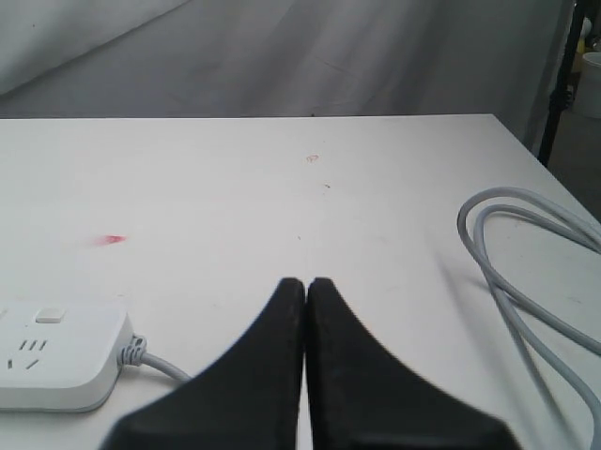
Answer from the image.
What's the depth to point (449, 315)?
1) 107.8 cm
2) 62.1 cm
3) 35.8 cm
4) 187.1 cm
3) 35.8 cm
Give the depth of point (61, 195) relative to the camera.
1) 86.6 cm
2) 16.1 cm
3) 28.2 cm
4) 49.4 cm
4) 49.4 cm
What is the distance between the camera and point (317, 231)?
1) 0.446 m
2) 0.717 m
1) 0.446 m
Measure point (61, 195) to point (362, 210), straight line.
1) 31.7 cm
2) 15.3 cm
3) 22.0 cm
1) 31.7 cm
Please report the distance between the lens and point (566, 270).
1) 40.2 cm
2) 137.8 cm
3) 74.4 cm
1) 40.2 cm
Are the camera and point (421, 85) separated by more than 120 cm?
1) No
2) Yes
1) No
